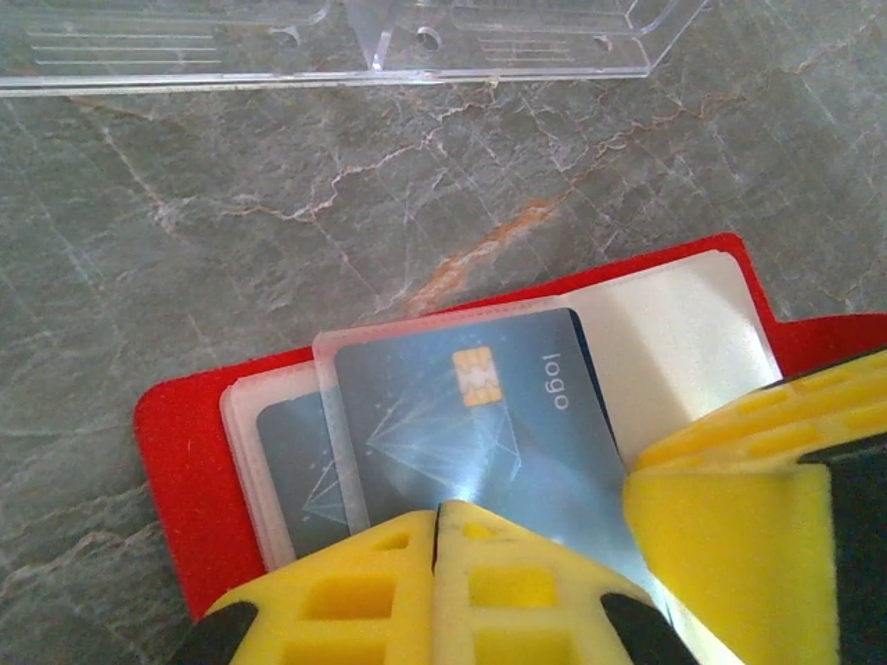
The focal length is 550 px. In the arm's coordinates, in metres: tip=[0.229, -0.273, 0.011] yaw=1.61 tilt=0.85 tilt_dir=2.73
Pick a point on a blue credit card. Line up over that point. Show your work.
Blue credit card: pixel (471, 430)
Where the gripper would land: (417, 532)
Offset right in the image ≈ 0.007 m
Offset up in the image ≈ 0.019 m
Image right, in the arm's axes = (cos(yaw), sin(yaw)) = (cos(1.61), sin(1.61)) = (-0.039, 0.999)
Image up, in the arm's axes = (-sin(yaw), cos(yaw)) = (-0.999, -0.039)
Move = offset right · image right + offset up · image up = 0.007 · (-0.039, 0.999) + 0.019 · (-0.999, -0.039) = (-0.019, 0.006) m
Target = tip + move = (0.229, -0.273) + (-0.019, 0.006) = (0.210, -0.267) m
Length of the move = √((-0.019)² + 0.006²) = 0.01992 m
Lined up before the move (within 0.02 m)? 0.01992 < 0.02, so yes
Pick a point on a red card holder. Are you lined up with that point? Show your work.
Red card holder: pixel (180, 457)
Where the gripper would land: (417, 532)
Offset right in the image ≈ -0.042 m
Offset up in the image ≈ 0.014 m
Image right, in the arm's axes = (cos(yaw), sin(yaw)) = (cos(1.61), sin(1.61)) = (-0.039, 0.999)
Image up, in the arm's axes = (-sin(yaw), cos(yaw)) = (-0.999, -0.039)
Move = offset right · image right + offset up · image up = -0.042 · (-0.039, 0.999) + 0.014 · (-0.999, -0.039) = (-0.012, -0.043) m
Target = tip + move = (0.229, -0.273) + (-0.012, -0.043) = (0.217, -0.316) m
Length of the move = √((-0.012)² + (-0.043)²) = 0.045 m
Lined up (within 0.02 m)? 0.045 ≥ 0.02, so no
